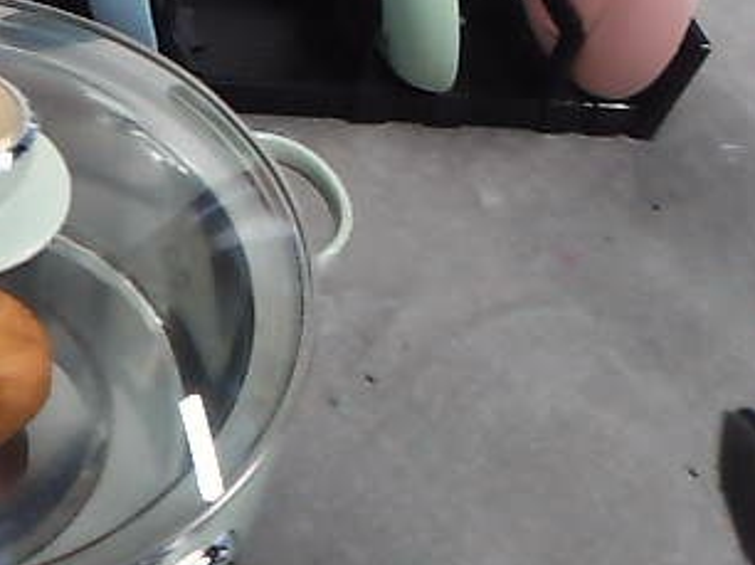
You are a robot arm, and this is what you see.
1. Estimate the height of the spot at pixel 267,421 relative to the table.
Roughly 13.9 cm
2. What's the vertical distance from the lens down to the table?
Roughly 41.7 cm
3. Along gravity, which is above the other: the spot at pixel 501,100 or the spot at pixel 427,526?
The spot at pixel 501,100
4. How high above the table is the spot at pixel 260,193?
Roughly 13.5 cm
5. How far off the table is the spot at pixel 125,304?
Roughly 5.3 cm
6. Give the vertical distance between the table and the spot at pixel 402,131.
Roughly 0.0 cm
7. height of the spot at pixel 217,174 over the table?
Roughly 12.9 cm
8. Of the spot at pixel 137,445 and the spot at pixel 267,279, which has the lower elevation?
The spot at pixel 137,445
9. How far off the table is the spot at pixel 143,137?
Roughly 12.2 cm
